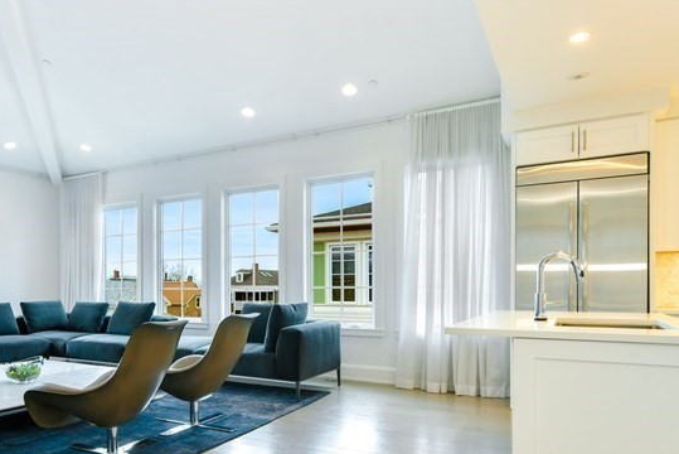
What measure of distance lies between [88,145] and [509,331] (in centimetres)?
621

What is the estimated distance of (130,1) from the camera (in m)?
4.10

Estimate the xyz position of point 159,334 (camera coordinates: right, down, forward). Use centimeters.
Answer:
(-104, 62, 284)

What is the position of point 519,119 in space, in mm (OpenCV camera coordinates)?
(1394, -837, 4835)

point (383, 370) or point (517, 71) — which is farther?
point (383, 370)

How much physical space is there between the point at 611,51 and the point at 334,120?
283 centimetres

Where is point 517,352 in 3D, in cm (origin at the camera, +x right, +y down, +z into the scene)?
(67, 50, 219)

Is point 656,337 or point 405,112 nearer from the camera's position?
point 656,337

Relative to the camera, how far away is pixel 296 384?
4.86m

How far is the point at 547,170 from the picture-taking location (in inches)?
187

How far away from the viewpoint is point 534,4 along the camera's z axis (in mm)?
3165

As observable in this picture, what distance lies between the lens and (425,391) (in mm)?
5419

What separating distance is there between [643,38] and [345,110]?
2742 mm

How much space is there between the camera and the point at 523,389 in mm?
2142

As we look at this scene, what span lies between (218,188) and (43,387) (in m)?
4.40

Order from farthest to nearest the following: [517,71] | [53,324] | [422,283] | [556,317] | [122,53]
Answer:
1. [53,324]
2. [422,283]
3. [122,53]
4. [517,71]
5. [556,317]

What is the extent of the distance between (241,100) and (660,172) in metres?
3.67

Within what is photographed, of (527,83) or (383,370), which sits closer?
(527,83)

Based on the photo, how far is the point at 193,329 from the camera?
6.86m

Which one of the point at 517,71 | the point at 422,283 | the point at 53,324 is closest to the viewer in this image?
the point at 517,71

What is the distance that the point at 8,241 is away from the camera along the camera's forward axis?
701 cm

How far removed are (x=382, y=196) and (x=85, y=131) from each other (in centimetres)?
371

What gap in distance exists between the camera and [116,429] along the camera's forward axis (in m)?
3.00
